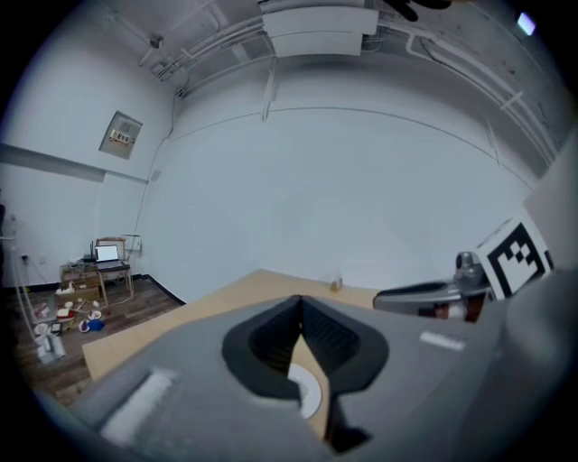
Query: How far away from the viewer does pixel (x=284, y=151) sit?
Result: Depth: 91.5 cm.
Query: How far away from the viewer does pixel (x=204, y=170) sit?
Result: Depth: 106.5 cm.
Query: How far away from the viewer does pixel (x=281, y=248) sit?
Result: Depth: 90.0 cm.
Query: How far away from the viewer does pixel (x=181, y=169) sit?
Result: Depth: 114.2 cm.
